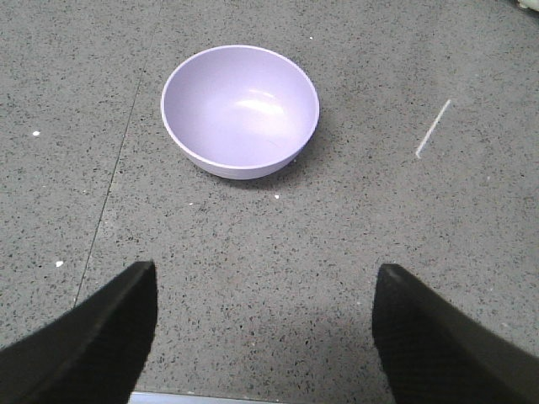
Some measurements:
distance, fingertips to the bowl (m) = 0.302
